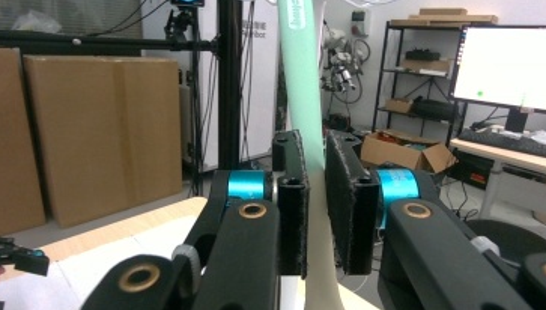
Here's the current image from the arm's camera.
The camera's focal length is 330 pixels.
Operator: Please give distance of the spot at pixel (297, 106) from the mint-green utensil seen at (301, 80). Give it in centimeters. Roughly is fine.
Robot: 1 cm.
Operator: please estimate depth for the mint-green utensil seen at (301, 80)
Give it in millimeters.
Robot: 116 mm.
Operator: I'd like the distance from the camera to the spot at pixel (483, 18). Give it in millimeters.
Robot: 2403 mm.
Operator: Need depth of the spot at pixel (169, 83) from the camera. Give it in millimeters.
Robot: 2003 mm.
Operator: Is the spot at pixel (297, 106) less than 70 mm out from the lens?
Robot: No.
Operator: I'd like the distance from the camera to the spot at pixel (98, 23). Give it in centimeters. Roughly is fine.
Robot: 225 cm.
